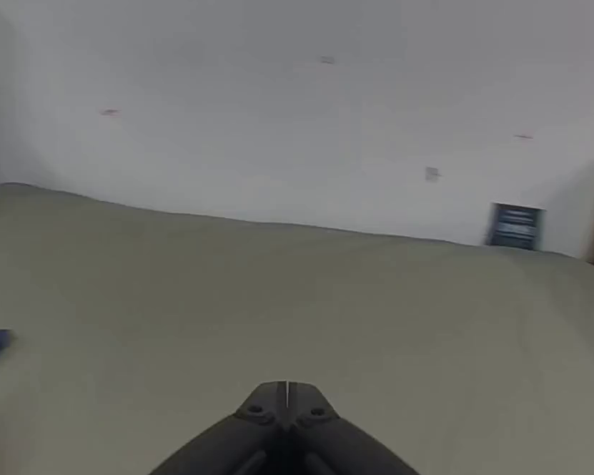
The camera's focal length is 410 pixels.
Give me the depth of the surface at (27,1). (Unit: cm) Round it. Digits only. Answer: 95
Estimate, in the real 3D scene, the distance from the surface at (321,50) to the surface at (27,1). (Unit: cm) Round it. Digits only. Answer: 95
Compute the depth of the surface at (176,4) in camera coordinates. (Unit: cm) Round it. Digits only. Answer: 97
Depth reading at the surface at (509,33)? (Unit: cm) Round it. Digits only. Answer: 98
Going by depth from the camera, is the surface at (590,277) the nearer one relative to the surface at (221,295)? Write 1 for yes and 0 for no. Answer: 0
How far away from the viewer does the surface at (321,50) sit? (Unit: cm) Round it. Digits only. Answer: 102
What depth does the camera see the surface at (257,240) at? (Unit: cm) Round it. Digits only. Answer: 102
